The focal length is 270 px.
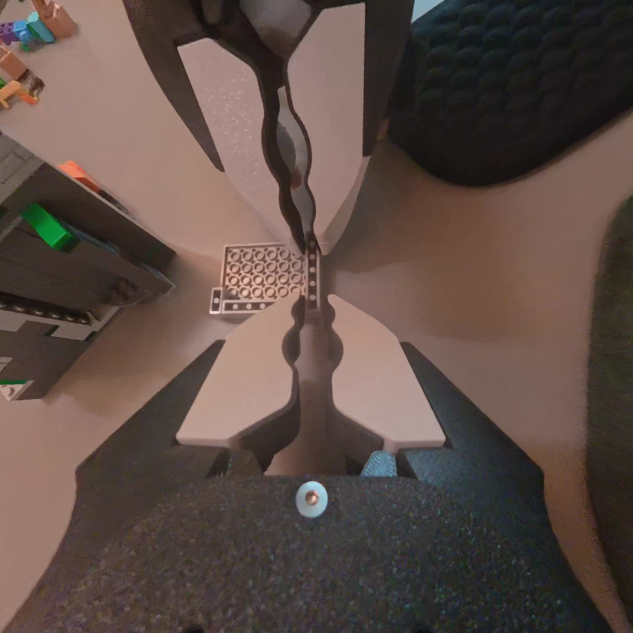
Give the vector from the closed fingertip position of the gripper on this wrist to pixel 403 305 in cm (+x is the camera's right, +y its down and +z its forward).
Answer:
(5.1, 0.3, 1.0)

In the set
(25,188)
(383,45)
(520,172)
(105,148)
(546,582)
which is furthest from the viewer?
(105,148)

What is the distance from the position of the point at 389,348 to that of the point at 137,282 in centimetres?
13.7

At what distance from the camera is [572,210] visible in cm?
15.1

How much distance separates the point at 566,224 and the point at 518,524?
17.0 centimetres

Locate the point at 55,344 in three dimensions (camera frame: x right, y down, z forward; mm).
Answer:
(-154, 17, 156)

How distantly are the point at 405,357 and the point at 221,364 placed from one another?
0.06 meters

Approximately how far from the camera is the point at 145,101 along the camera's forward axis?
8.55 inches

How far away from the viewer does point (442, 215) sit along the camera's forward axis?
6.37 inches

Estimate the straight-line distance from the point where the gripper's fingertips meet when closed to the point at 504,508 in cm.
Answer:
11.0

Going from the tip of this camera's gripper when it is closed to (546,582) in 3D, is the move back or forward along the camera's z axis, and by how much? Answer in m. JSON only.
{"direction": "back", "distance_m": 0.100}

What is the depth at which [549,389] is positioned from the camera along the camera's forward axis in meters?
0.13

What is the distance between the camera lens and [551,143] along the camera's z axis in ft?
0.48

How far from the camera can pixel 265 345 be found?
9.2 centimetres

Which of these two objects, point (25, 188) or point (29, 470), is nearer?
point (25, 188)

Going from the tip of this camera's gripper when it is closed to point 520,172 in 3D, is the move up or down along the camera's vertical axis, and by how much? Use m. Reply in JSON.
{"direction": "up", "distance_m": 0.075}

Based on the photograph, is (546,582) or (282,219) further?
(282,219)

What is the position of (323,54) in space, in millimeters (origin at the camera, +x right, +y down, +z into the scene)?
(2, -86, 88)

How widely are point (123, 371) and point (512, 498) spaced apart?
7.83 inches

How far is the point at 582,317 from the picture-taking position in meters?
0.14

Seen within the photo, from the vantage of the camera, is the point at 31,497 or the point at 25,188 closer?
the point at 25,188

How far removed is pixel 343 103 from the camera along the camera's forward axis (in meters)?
0.10

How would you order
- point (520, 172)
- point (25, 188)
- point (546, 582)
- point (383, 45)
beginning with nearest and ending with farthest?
point (546, 582)
point (383, 45)
point (25, 188)
point (520, 172)

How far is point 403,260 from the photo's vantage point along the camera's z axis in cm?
15.9

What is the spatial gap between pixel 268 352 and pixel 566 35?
0.24 meters

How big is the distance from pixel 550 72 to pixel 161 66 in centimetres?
20.0

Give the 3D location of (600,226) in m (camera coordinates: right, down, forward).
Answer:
(0.157, -0.050, 0.147)
